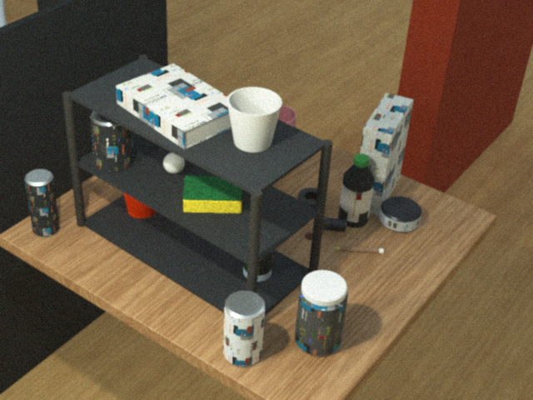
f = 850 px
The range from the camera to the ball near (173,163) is 158 cm.
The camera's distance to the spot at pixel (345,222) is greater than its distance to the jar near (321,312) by 33 cm.
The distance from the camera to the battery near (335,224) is 173 cm.
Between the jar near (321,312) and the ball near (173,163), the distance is 41 cm.
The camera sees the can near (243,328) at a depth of 138 cm.
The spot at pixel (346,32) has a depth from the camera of 392 cm.
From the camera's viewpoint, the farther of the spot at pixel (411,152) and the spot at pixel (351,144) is the spot at pixel (351,144).
